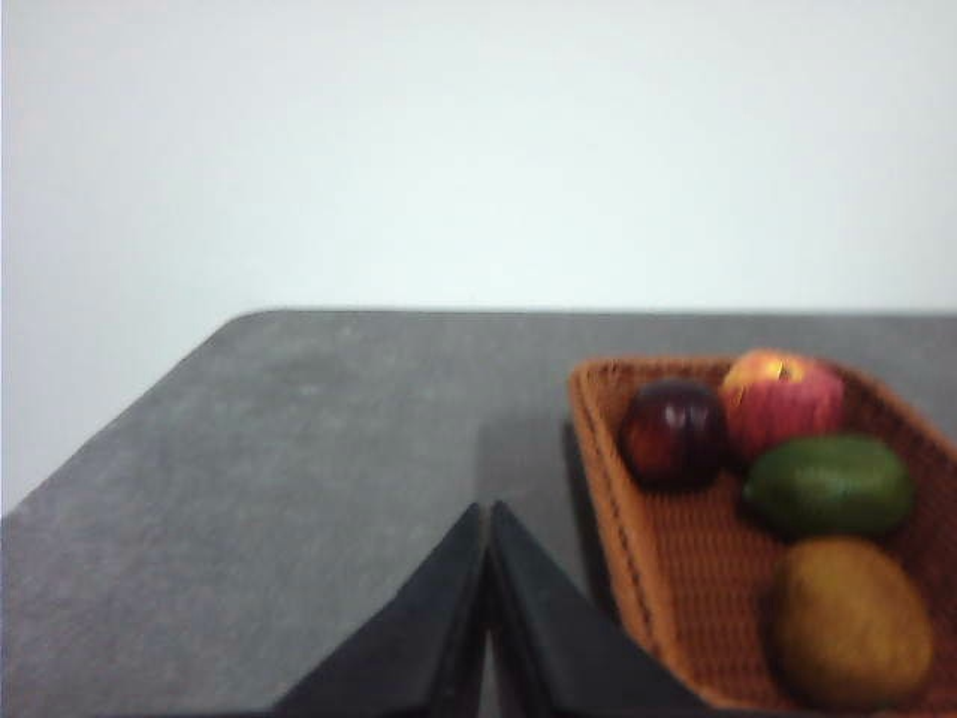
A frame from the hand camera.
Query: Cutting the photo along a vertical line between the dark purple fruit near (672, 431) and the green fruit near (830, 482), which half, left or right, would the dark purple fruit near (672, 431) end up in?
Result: left
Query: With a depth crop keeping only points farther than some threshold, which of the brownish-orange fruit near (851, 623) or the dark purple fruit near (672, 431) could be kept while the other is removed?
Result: the dark purple fruit
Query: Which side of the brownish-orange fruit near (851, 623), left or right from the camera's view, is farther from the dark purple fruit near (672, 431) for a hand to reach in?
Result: right
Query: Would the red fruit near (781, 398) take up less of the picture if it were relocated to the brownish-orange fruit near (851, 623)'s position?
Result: no
